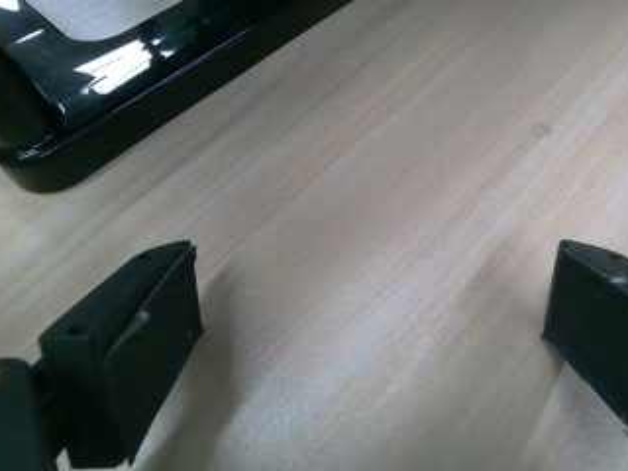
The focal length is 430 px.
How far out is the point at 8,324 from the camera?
106 mm

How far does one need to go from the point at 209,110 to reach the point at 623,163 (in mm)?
128

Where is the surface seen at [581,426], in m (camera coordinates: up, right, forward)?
(-0.043, 0.060, 0.092)

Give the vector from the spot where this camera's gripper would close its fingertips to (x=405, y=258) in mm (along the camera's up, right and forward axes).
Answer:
(2, 10, -1)

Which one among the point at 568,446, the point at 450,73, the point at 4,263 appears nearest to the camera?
the point at 568,446

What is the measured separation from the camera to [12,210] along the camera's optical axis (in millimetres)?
121

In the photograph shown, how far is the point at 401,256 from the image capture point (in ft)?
0.37

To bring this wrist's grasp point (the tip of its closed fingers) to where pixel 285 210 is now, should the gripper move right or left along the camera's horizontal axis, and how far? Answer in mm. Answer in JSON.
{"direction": "left", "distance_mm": 22}

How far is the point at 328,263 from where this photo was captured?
112mm

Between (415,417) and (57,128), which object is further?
(57,128)

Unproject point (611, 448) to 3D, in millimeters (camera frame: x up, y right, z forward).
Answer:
(-46, 65, 89)

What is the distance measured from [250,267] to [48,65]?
86mm

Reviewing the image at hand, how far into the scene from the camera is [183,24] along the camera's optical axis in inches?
5.32

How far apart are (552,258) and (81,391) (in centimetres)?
10.9

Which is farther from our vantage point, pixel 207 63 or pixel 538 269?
pixel 207 63

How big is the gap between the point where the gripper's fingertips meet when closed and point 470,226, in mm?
30

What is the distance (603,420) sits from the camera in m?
0.09

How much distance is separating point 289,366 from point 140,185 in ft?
0.22

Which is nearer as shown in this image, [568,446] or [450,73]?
[568,446]

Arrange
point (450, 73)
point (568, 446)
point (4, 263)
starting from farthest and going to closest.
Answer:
1. point (450, 73)
2. point (4, 263)
3. point (568, 446)

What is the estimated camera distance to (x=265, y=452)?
0.09 metres

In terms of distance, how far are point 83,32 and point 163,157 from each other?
6.7 cm

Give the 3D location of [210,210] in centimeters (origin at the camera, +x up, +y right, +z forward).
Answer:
(0.7, -2.8, 12.0)

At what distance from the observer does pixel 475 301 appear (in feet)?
0.35

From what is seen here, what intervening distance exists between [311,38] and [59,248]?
105 mm

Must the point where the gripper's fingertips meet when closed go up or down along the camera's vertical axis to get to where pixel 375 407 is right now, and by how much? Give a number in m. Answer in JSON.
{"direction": "down", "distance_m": 0.031}

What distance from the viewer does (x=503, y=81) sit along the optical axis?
0.460 feet
